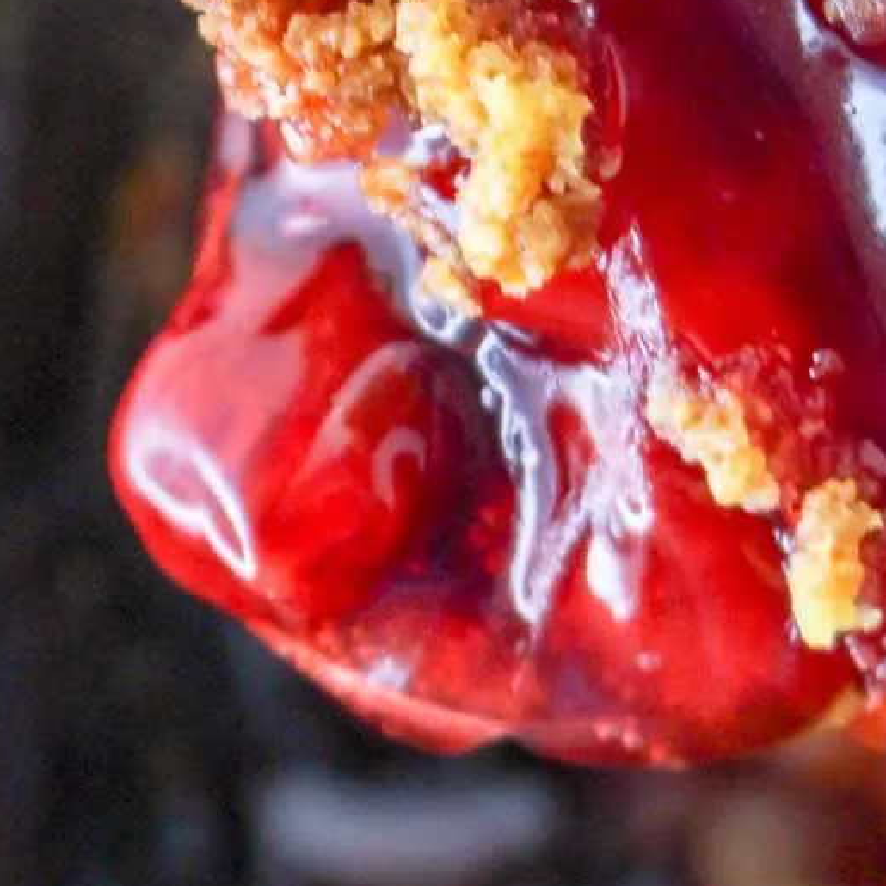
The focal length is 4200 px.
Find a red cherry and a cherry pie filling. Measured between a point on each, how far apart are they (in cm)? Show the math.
Red cherry: pixel (293, 446), depth ≈ 21.5 cm
Cherry pie filling: pixel (867, 312), depth ≈ 20.7 cm
Difference across the image ≈ 3.0 cm
Depth difference = 21.5 − 20.7 = 0.8 cm
Straight-line distance = √(difference across the image² + depth difference²) = √(3.0² + 0.8²) = 3.1 cm
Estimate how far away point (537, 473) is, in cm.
21.6
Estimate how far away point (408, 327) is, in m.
0.219
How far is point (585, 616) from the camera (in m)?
0.214
